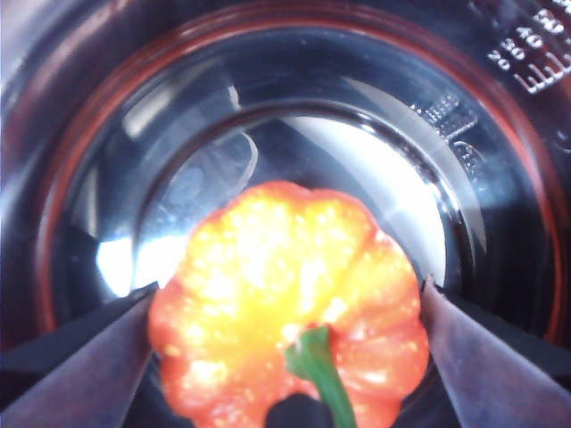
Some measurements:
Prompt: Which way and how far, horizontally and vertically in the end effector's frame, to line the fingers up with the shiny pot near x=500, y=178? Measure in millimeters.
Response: Right: 78 mm, up: 30 mm.

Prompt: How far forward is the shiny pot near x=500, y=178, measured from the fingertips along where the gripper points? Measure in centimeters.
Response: 3.0 cm.

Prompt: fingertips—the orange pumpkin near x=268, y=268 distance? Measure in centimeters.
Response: 3.9 cm.

